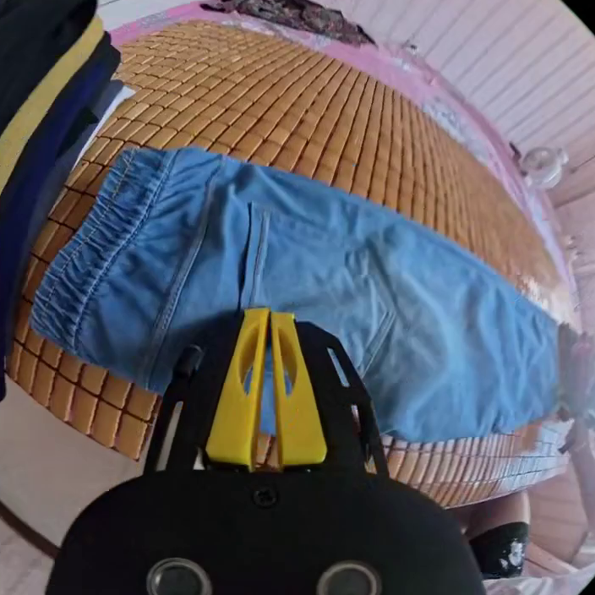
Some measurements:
(1) Relative to the camera, is pixel (226, 148) farther off than pixel (419, 165)?
A: Yes
B: No
Solution: B
(2) Could you check which is nearer to the camera, pixel (335, 488) or pixel (413, 135)?
A: pixel (335, 488)
B: pixel (413, 135)
Solution: A
(3) Is pixel (214, 139) in front of pixel (108, 403), as seen from the camera?
A: No
B: Yes
Solution: A
(4) How far do you reckon pixel (335, 488) is from pixel (226, 148)?
A: 12.6 in
B: 3.3 in
C: 6.5 in
Solution: A
(5) i need the depth for pixel (324, 112)
A: 42.7 in
B: 13.4 in
C: 29.0 in
D: 19.7 in
Solution: B
(6) What is the Euclidean distance between pixel (419, 165) and pixel (324, 112)?
A: 12.4 in
B: 7.8 in
Solution: B
(7) How far apart are pixel (413, 135) and pixel (214, 139) in real space, point to point?
A: 17.0 in
B: 34.7 in
Solution: A
